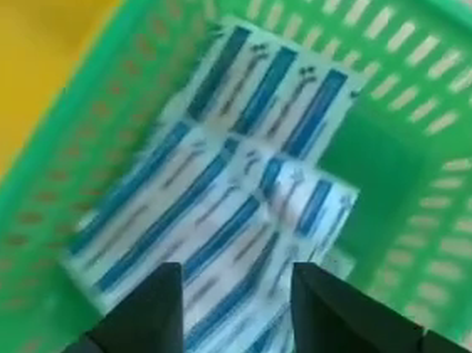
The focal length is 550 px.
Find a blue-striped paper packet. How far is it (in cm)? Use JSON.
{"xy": [269, 93], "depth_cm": 17.6}
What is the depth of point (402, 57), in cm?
15.8
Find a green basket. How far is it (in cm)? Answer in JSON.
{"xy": [459, 145], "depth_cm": 17.3}
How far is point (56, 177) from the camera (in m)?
0.145
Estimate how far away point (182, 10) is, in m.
0.157
